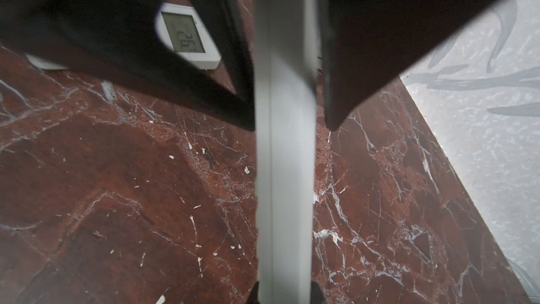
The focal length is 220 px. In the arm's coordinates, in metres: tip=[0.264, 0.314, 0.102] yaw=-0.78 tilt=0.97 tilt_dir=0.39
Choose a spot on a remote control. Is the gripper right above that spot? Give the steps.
Remote control: pixel (285, 191)
Spot straight below the gripper: (221, 280)
Offset right in the picture ≈ -0.025 m, after correcting for the viewing angle (in raw pixels, the point is right of the landing spot)
Offset up in the picture ≈ 0.027 m
Picture right, in the arm's axes = (cos(yaw), sin(yaw)) = (cos(-0.78), sin(-0.78)) = (0.711, -0.703)
Picture up, in the arm's axes = (-sin(yaw), cos(yaw)) = (0.703, 0.711)
Move = offset right × picture right + offset up × picture up = -0.025 × (0.711, -0.703) + 0.027 × (0.703, 0.711) = (0.001, 0.037) m
New position = tip + move = (0.264, 0.314) + (0.001, 0.037) = (0.265, 0.351) m
Distance to move = √(0.001² + 0.037²) = 0.037 m
Lined up (within 0.02 m)? 0.037 ≥ 0.02, so no
